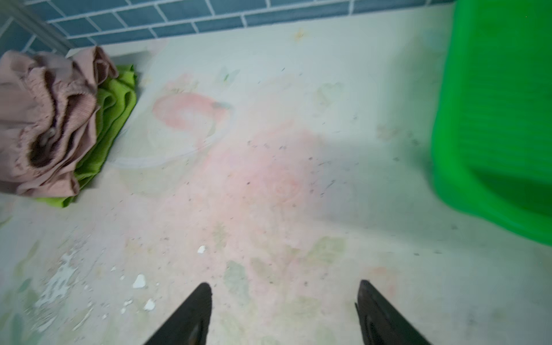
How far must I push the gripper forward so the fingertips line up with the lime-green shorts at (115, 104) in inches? 12.7
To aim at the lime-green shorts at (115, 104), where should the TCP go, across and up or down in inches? left by 11.9; up by 1.6
